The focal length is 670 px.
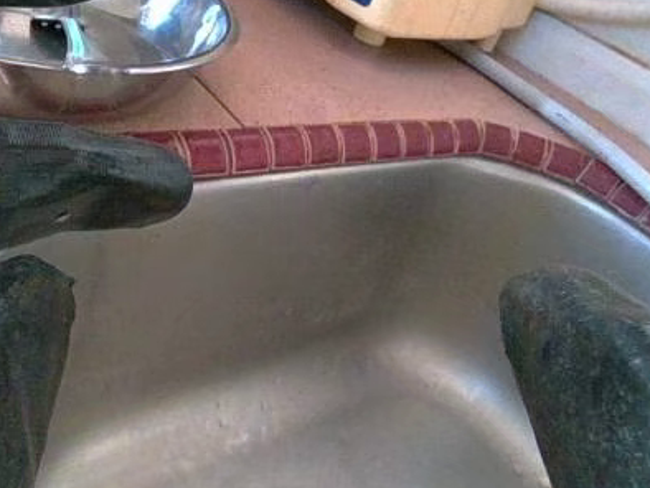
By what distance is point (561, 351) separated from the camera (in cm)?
8.5

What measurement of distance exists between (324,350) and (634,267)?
0.539 feet

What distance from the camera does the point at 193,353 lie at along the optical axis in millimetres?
308

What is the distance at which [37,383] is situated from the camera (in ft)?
0.25

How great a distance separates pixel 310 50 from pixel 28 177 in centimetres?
26.5

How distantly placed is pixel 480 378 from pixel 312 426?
104 mm

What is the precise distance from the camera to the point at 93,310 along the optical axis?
246 mm

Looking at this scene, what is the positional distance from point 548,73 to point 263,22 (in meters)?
0.20

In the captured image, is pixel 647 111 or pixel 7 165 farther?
pixel 647 111

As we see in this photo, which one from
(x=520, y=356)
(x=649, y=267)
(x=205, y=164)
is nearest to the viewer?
(x=520, y=356)

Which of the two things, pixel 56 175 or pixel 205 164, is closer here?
pixel 56 175

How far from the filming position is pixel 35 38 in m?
0.26

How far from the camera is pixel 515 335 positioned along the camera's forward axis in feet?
0.32

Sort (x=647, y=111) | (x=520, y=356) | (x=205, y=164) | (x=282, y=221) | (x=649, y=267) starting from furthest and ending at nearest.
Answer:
1. (x=647, y=111)
2. (x=649, y=267)
3. (x=282, y=221)
4. (x=205, y=164)
5. (x=520, y=356)

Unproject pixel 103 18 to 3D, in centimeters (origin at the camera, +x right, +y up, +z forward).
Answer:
(-9.7, 9.9, 27.9)

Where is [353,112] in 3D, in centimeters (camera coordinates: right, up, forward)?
(1.2, 6.2, 31.4)

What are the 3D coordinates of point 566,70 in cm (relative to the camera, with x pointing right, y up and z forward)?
(15.5, 11.3, 44.3)

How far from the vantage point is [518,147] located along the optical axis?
1.163 ft

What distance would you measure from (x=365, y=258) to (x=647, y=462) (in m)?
0.28

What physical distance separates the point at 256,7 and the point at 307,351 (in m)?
0.20

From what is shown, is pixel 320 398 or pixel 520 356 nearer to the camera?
pixel 520 356

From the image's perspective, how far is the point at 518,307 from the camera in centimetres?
9.7

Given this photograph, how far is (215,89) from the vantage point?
0.28m
